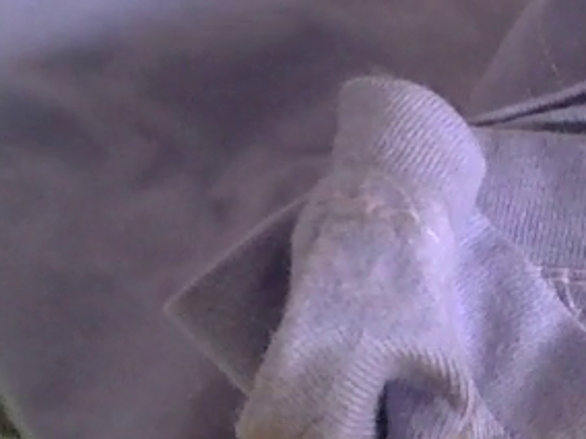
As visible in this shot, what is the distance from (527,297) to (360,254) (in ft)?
0.10

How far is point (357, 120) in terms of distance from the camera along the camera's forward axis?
0.272ft

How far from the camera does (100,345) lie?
0.16 m

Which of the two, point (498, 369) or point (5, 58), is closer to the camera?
point (498, 369)

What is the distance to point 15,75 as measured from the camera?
16.8cm

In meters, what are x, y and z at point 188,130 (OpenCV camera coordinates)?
(-0.023, -0.020, 0.185)

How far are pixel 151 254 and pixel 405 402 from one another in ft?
0.35

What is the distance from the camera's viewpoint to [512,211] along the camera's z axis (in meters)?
0.10

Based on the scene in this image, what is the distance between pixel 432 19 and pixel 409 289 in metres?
0.18

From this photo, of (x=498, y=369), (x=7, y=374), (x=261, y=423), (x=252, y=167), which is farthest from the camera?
(x=252, y=167)

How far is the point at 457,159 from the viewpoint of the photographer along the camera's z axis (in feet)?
0.27

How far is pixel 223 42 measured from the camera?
0.641 feet

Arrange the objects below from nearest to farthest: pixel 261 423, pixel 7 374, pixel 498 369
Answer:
1. pixel 261 423
2. pixel 498 369
3. pixel 7 374

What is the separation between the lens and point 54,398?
157 millimetres

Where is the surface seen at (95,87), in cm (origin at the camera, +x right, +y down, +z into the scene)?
(-4.2, -2.9, 17.7)

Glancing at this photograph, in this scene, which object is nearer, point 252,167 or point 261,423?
point 261,423

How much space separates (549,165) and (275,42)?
0.12 metres

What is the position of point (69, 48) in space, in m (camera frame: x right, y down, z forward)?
(-0.047, -0.037, 0.175)

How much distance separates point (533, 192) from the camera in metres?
0.10

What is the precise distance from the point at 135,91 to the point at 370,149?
0.366 ft

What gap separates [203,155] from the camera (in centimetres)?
18.5
